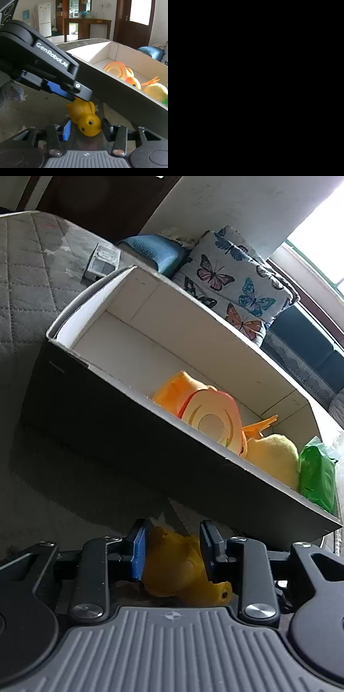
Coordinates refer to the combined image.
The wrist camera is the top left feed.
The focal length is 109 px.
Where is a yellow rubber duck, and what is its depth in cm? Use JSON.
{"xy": [85, 117], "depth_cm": 13.5}
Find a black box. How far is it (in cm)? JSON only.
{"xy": [130, 104], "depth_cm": 17.6}
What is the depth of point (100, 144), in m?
0.15
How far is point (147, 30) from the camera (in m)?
1.59
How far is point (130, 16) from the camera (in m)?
1.82
